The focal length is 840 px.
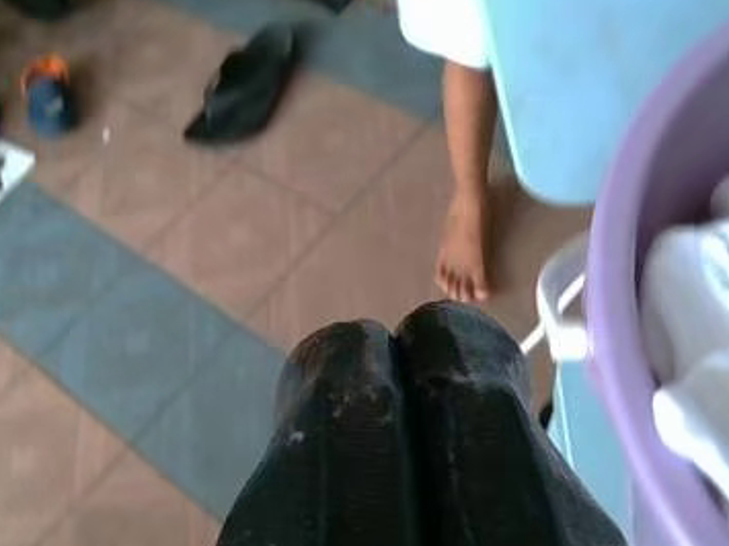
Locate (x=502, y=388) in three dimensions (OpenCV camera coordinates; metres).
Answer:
(0.012, 0.011, 0.075)

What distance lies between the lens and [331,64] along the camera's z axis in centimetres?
115.2

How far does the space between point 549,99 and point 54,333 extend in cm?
78.9

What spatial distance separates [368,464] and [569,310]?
24.1cm

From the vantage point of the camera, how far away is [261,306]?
98.1 cm

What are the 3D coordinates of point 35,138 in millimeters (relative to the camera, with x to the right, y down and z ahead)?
(-471, -191, 1182)

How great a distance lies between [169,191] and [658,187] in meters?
0.878

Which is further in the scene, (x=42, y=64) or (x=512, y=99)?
(x=42, y=64)

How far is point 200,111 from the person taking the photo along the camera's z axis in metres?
1.114

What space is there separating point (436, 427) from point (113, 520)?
0.894m

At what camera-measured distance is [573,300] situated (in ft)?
0.967

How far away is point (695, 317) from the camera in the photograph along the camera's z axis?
26.0cm

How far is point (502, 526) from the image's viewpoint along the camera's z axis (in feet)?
0.197

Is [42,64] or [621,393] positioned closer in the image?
[621,393]

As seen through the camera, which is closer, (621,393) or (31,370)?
(621,393)

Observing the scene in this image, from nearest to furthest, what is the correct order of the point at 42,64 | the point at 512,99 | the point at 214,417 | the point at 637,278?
the point at 637,278, the point at 512,99, the point at 214,417, the point at 42,64

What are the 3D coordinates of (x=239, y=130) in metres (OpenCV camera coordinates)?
(-0.165, -0.185, 1.095)

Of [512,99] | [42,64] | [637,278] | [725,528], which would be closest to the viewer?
[725,528]

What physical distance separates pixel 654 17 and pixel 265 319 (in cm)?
67.7

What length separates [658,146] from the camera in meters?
0.291

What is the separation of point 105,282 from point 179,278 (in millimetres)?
99

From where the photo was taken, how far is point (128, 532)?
34.25 inches

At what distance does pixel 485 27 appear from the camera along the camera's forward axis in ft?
1.225
